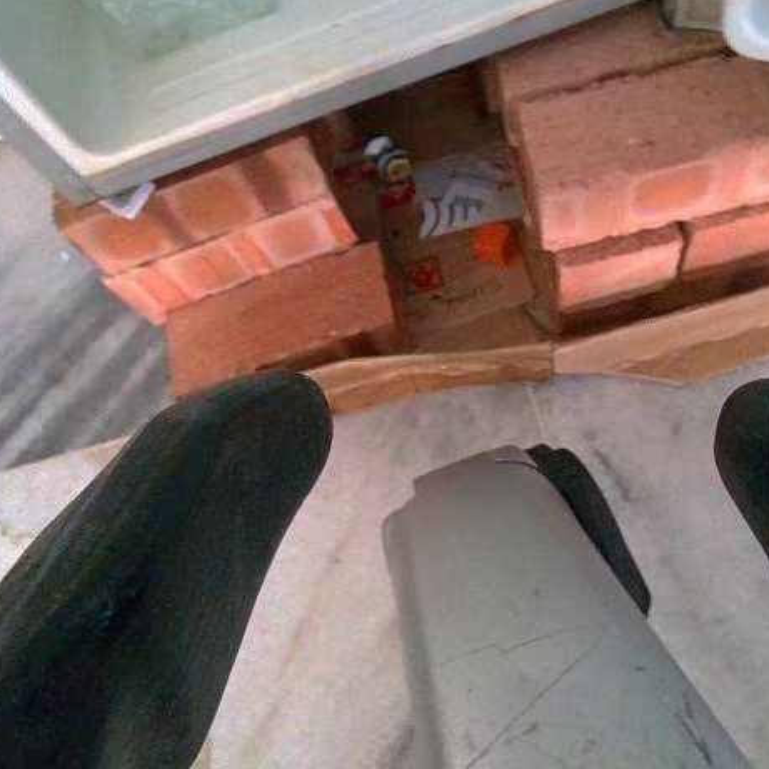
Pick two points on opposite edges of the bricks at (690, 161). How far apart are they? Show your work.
Physical span: about 10.1 cm
Endpoints: (668, 65), (703, 218)
Span in pixels = sqrt((703 - 668)^2 + (218 - 65)^2) = 157 px
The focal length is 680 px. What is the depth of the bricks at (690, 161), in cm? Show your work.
Depth = focal length * physical span / span in pixels = 680 * 10.1 / 157 = 43.7 cm
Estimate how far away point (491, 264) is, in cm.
62.1
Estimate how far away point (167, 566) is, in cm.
6.2
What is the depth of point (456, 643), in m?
0.156
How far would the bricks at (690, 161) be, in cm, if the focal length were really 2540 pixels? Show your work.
Depth = focal length * physical span / span in pixels = 2540 * 10.1 / 157 = 163.4 cm
